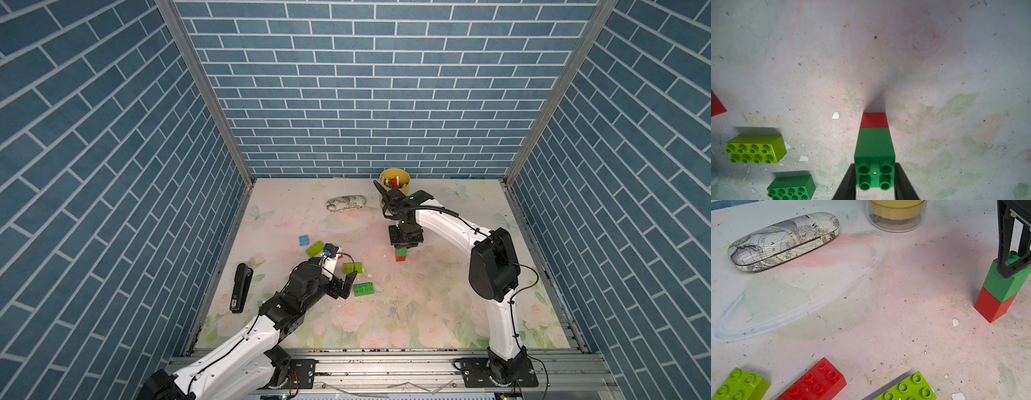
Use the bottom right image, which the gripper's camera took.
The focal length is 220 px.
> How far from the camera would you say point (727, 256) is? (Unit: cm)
approx. 39.4 cm
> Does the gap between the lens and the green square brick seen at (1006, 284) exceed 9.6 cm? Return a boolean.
true
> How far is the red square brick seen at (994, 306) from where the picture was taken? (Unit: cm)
approx. 25.4 cm
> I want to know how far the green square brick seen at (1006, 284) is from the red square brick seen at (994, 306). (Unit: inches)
approx. 1.5 in
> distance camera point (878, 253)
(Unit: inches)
approx. 14.6 in
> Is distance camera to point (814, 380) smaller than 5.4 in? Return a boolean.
false
